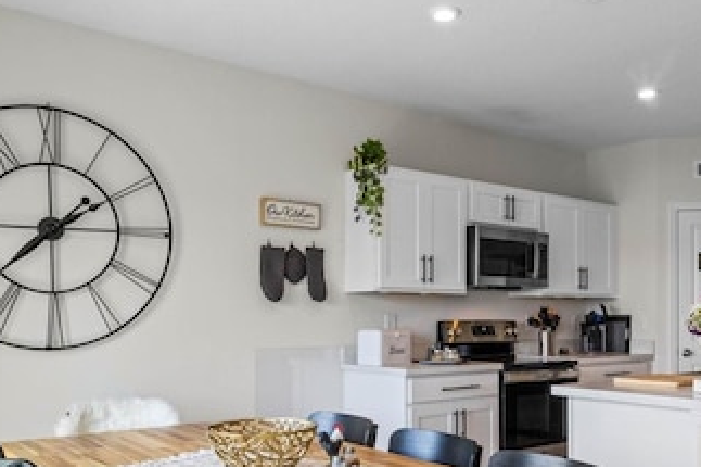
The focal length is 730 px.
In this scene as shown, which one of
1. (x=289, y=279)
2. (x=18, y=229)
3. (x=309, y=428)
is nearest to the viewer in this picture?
(x=309, y=428)

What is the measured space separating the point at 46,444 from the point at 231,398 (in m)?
1.50

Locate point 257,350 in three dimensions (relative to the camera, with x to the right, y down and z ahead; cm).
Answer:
(-53, 68, 422)

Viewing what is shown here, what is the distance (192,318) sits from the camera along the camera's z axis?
4010mm

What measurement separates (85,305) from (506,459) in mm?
2417

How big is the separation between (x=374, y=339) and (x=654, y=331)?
8.54ft

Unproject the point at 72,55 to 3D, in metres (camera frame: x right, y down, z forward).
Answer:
(-1.34, -0.85, 3.83)

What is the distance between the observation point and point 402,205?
4694 millimetres

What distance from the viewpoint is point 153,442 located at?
8.66 ft

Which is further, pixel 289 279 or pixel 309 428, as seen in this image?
pixel 289 279

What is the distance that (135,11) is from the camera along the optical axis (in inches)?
144

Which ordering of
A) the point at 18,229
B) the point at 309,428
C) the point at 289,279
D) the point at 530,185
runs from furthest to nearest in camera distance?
the point at 530,185
the point at 289,279
the point at 18,229
the point at 309,428

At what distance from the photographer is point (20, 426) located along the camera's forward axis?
11.4 feet

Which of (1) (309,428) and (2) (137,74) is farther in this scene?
(2) (137,74)

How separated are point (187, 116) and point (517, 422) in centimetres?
273

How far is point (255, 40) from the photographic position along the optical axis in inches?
155

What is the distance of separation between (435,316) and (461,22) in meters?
2.17

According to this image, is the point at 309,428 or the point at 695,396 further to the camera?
the point at 695,396

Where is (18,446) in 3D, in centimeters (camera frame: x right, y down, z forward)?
(-116, 76, 263)

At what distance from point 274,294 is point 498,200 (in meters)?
1.85

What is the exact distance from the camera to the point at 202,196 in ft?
13.5

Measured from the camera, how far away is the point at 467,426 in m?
4.35

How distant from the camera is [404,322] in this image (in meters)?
4.91
